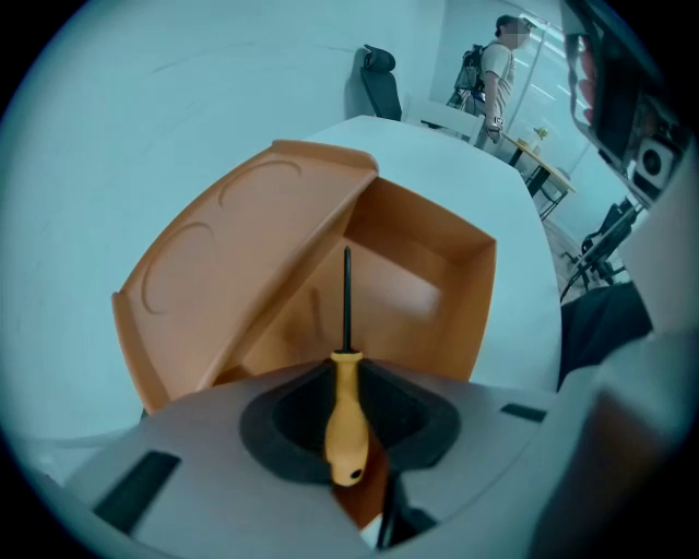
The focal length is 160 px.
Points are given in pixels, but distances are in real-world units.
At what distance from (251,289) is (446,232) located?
6.50 inches

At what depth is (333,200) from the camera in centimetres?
11.7

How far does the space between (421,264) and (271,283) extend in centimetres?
13.8

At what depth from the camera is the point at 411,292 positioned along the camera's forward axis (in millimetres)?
148

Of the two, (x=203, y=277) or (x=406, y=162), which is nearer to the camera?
(x=203, y=277)

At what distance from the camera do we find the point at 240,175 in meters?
0.140

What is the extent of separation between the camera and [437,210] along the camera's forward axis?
0.129 meters

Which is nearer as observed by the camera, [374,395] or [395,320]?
[374,395]

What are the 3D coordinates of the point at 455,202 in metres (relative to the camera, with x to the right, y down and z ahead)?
(0.175, -0.126, 0.229)

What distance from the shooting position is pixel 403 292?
14.8 centimetres

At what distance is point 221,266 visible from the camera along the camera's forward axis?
3.73 inches

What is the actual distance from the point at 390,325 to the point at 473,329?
0.065 meters

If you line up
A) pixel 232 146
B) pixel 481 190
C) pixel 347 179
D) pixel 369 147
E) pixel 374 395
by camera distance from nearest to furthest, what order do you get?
pixel 374 395 → pixel 347 179 → pixel 481 190 → pixel 369 147 → pixel 232 146

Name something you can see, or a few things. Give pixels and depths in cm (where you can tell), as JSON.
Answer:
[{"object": "box", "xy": [421, 274], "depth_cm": 15.5}, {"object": "person", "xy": [497, 67]}, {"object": "screwdriver", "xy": [346, 420], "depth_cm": 8.6}]

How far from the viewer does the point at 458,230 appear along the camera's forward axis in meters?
0.132

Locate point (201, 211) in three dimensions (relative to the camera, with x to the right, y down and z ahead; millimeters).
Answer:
(-140, -65, 119)

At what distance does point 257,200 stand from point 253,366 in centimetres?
14.0

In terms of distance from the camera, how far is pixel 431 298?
0.478 ft
